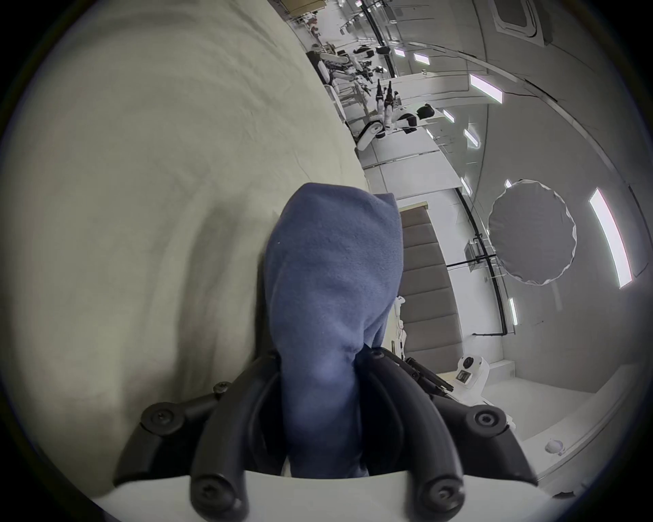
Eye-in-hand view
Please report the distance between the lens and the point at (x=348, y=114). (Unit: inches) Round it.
~168 in
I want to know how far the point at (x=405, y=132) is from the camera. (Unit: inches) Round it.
~83 in
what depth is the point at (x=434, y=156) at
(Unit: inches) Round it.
~110 in
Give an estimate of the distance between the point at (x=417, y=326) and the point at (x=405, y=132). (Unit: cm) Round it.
~248 cm
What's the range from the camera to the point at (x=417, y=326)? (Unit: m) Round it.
~0.97 m
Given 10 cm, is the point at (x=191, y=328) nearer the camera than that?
yes
